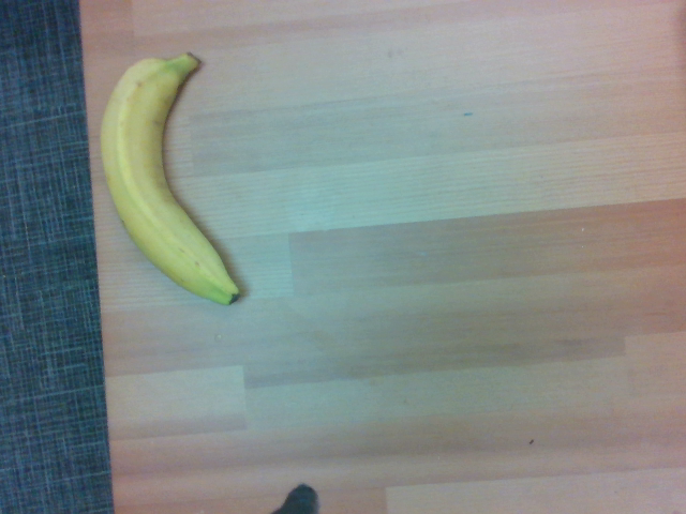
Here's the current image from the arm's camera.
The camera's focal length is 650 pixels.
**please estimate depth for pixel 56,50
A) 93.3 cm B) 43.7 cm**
A

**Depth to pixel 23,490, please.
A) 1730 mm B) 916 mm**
B

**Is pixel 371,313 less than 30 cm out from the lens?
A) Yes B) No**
B

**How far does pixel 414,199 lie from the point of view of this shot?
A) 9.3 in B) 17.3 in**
B

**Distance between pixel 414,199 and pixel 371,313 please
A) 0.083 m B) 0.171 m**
A

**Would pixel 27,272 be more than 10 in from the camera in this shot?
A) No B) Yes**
B

